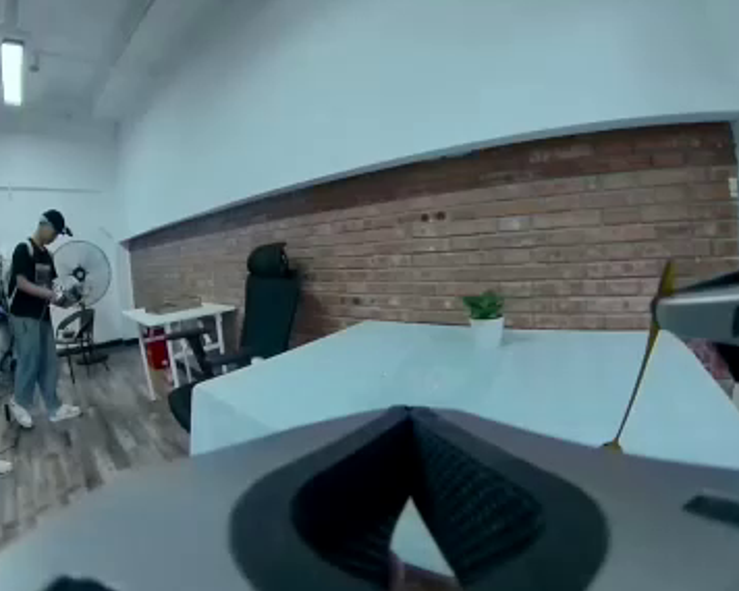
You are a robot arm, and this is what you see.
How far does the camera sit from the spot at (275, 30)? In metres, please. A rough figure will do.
The spot at (275, 30) sits about 1.41 m away.
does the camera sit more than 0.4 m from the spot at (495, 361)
Yes
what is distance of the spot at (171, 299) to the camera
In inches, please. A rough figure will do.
About 115 in.
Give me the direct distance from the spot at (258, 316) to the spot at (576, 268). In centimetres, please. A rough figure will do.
approx 148 cm
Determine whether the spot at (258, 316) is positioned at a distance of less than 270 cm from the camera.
Yes
